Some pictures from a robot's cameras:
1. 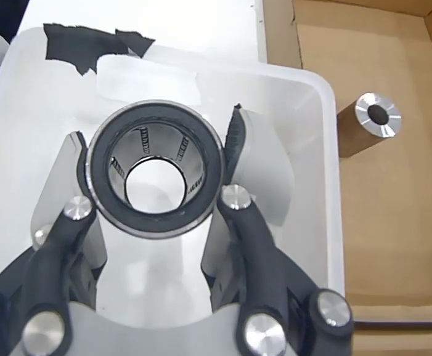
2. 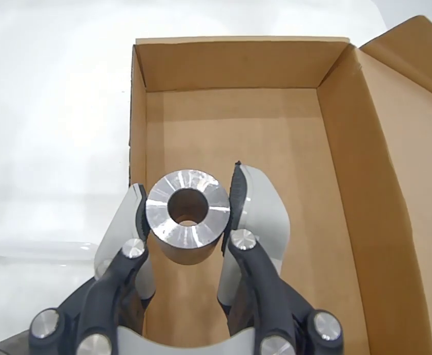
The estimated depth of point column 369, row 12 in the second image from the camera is 351 mm.
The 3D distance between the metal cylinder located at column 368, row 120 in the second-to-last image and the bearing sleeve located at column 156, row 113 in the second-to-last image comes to 188 mm.
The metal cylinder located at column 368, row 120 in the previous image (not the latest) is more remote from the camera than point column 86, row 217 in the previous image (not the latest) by 151 mm.
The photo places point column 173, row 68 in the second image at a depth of 245 mm.
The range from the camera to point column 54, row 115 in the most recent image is 257 mm.
